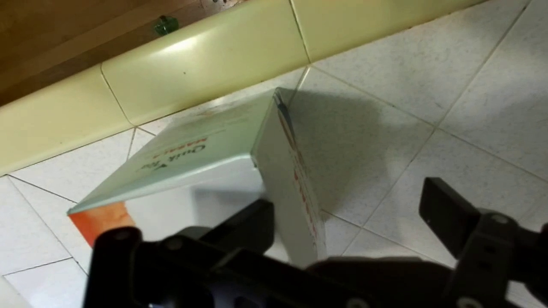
Q: The spot at (x=267, y=217) or the spot at (x=510, y=133): which one is farther away from the camera?
A: spot at (x=510, y=133)
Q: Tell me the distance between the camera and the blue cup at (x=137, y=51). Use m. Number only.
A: Not in frame.
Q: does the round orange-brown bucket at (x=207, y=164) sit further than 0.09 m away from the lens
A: Round orange-brown bucket not visible.
Q: depth from camera for the spot at (x=341, y=72)
Use m. Number only.
A: 0.229
